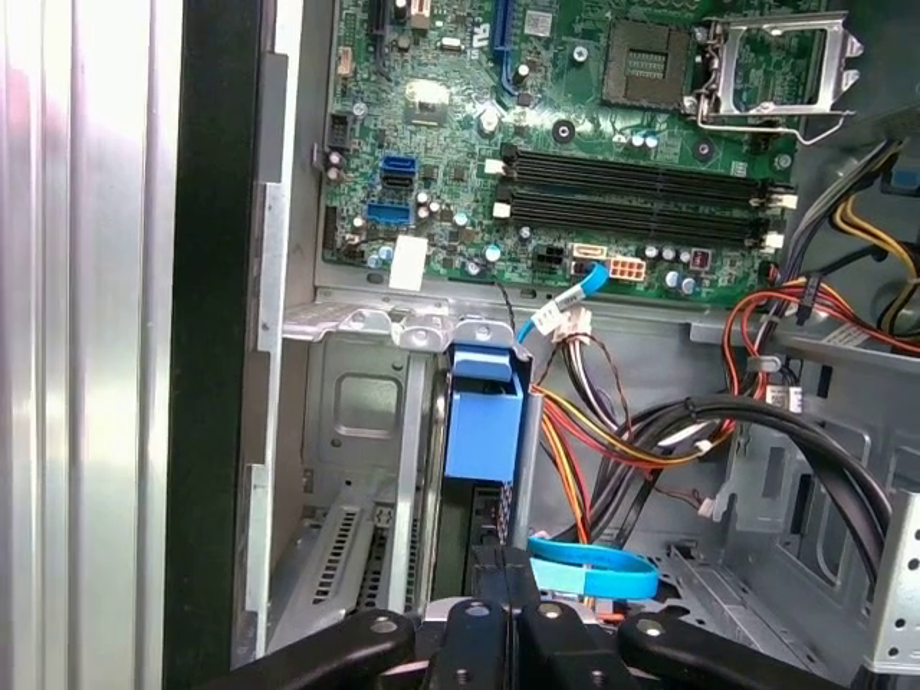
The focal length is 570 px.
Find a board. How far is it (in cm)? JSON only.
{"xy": [467, 115], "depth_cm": 29.0}
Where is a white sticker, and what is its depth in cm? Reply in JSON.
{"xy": [410, 252], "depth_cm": 24.2}
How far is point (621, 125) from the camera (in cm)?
29.4
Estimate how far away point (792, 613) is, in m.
0.27
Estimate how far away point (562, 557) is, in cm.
18.6
